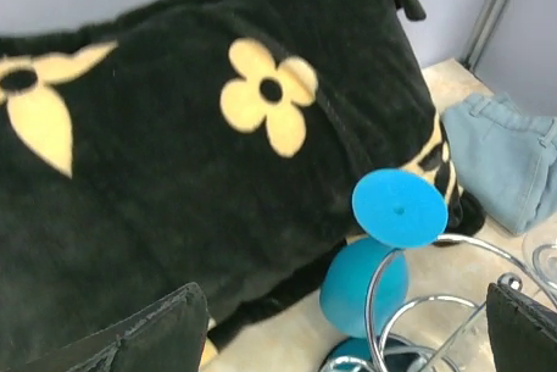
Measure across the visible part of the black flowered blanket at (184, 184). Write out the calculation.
Actual size: about 35.9 cm
Endpoints: (148, 5), (218, 346)
Size in pixels = sqrt((218 - 148)^2 + (346 - 5)^2) = 348 px
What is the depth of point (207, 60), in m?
0.418
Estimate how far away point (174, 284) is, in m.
0.398
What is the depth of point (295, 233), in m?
0.479
